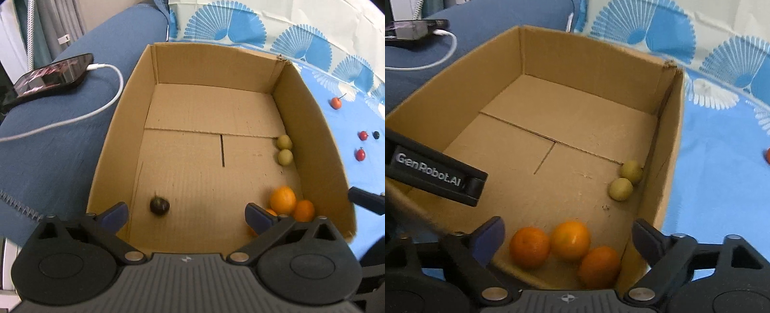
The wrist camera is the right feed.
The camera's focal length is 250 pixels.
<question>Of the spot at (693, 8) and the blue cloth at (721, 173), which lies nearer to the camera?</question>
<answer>The blue cloth at (721, 173), by the look of it.</answer>
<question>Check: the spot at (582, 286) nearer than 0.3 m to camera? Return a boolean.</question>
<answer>True</answer>
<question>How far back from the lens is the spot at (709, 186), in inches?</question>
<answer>About 13.8 in from the camera.</answer>
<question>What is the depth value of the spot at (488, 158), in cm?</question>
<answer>32.2 cm or so.</answer>
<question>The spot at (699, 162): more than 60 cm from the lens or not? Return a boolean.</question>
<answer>False</answer>
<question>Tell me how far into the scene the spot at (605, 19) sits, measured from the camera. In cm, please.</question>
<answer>Looks like 57.9 cm.</answer>
